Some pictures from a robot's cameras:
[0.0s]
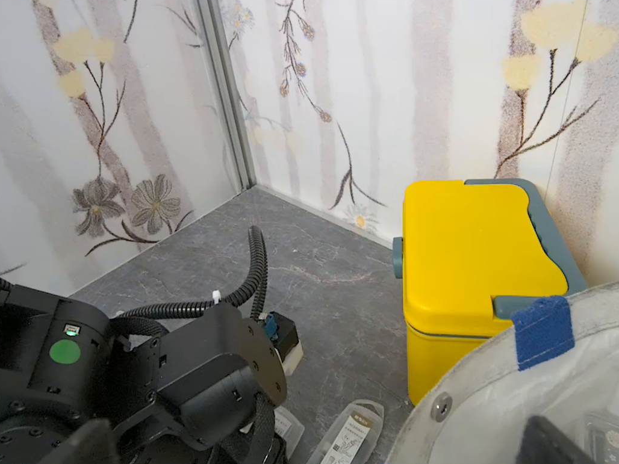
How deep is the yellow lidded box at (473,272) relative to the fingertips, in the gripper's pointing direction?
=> About 26.7 cm
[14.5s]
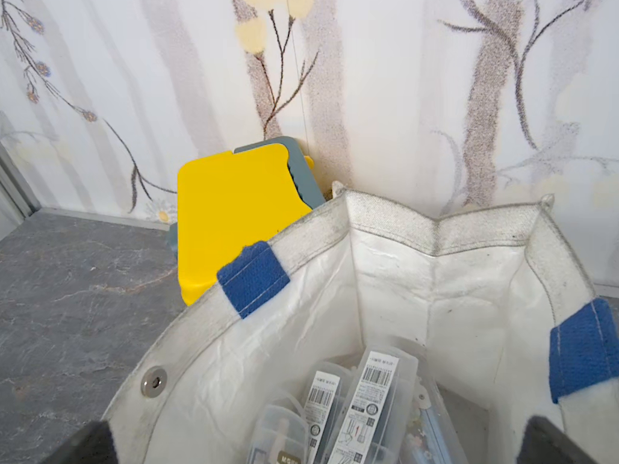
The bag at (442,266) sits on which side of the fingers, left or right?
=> Right
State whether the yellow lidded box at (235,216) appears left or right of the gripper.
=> Left
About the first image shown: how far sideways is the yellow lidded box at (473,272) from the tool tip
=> Right 15.6 cm
